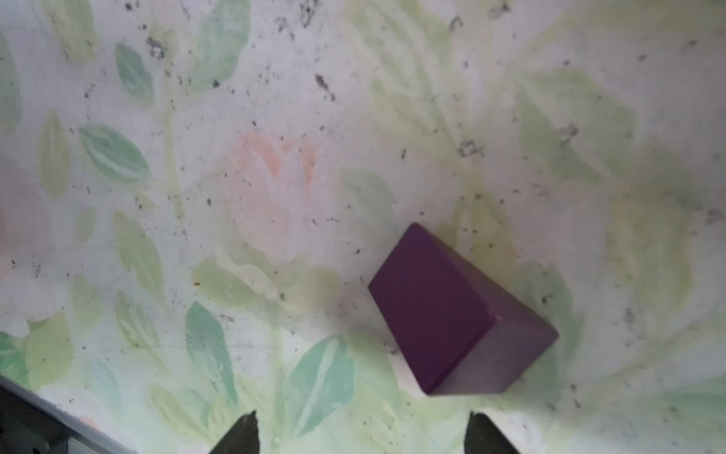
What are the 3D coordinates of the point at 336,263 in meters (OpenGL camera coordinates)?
(-0.010, -0.013, -0.119)

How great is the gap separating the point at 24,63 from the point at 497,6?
18.5 centimetres

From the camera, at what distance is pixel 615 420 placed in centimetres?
10.3

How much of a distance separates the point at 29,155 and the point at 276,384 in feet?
0.49

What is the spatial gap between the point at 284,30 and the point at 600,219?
0.362ft

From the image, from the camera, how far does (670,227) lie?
0.09 meters

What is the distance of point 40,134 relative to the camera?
0.480ft

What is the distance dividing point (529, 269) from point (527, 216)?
0.052 ft

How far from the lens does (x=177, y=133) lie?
12.7cm

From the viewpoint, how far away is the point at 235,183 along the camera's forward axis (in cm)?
12.4

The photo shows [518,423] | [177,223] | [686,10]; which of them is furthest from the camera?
[177,223]

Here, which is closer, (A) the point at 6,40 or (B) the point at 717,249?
(B) the point at 717,249

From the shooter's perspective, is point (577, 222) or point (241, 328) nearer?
point (577, 222)

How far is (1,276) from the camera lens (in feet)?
0.57

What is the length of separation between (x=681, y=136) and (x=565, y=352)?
0.211 feet

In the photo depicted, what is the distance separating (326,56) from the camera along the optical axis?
0.350 feet

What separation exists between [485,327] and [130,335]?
0.541 ft

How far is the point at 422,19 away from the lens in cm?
9.7

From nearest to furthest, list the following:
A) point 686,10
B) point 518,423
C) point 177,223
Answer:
1. point 686,10
2. point 518,423
3. point 177,223

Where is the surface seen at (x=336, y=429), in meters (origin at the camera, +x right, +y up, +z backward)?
(-0.011, -0.081, -0.134)

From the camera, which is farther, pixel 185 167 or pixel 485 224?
pixel 185 167

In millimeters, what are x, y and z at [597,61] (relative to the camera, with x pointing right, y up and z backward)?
(61, 40, -88)

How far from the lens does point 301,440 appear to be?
141 mm
